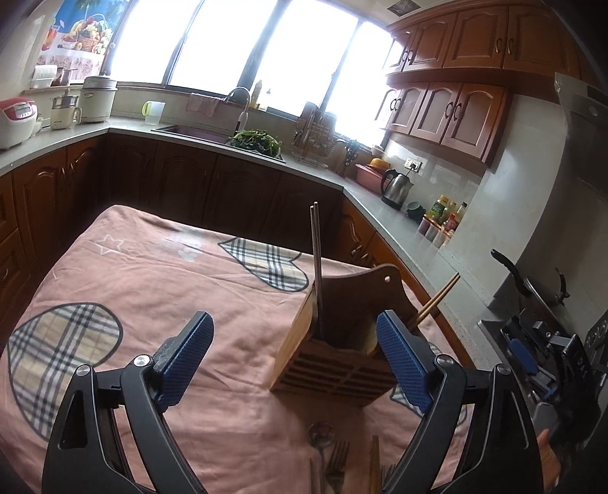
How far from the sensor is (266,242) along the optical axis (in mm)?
1416

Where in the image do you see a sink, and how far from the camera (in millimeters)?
[197, 131], 1373 millimeters

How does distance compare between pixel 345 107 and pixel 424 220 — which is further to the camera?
pixel 345 107

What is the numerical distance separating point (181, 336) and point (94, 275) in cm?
31.6

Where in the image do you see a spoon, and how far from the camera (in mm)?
[321, 437], 211 mm

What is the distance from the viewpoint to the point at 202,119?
1411 millimetres

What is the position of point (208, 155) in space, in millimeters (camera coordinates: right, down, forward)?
(-435, -483, 1093)

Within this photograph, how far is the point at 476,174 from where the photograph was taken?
0.942m

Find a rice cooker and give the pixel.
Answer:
[17, 121]

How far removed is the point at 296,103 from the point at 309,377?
1.928 meters

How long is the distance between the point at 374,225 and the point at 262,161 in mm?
648

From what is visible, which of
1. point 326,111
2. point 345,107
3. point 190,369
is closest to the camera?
point 190,369

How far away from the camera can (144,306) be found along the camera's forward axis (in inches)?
10.87

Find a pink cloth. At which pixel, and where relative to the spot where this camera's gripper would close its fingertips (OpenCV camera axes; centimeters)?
(152, 273), offset (-22.7, 0.5, 19.9)

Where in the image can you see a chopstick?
[376, 467]

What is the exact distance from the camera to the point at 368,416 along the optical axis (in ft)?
0.831

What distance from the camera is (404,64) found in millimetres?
1060

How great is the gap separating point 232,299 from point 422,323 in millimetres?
433

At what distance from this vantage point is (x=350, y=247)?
3.535 feet

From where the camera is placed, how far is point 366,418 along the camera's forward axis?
0.250 meters

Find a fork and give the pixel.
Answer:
(336, 459)

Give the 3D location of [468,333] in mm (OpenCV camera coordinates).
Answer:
(424, 204, 422)

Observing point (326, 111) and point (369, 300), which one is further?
point (326, 111)
